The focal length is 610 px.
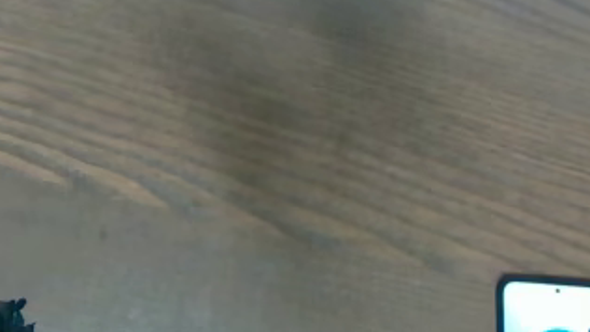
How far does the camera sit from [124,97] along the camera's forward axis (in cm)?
38.8

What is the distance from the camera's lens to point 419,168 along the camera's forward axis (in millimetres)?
399

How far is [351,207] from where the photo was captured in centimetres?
38.6

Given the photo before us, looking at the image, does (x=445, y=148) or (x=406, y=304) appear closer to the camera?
(x=406, y=304)

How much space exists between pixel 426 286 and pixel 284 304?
0.089m

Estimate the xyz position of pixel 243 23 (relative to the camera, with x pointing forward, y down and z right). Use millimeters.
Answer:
(412, -98, -35)

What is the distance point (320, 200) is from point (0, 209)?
0.619 feet

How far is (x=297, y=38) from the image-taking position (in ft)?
1.359

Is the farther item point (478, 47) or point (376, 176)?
point (478, 47)

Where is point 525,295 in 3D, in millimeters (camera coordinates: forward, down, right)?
(378, 80, 144)

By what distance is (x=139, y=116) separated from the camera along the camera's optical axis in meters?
0.386

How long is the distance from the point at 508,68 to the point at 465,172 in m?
0.088

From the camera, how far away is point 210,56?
40.2 centimetres

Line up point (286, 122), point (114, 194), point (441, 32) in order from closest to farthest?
point (114, 194)
point (286, 122)
point (441, 32)

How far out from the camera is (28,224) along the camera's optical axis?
360 millimetres

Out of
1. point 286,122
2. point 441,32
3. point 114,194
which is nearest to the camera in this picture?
point 114,194

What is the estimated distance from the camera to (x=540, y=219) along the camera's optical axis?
15.72 inches

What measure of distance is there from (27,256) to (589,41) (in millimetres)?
411

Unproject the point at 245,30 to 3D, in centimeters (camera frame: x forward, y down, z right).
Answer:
(41.1, -9.3, -3.3)

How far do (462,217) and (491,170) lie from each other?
0.132ft

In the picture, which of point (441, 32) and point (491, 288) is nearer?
point (491, 288)

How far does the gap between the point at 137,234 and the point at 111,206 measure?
23mm

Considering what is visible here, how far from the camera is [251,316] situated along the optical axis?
361mm
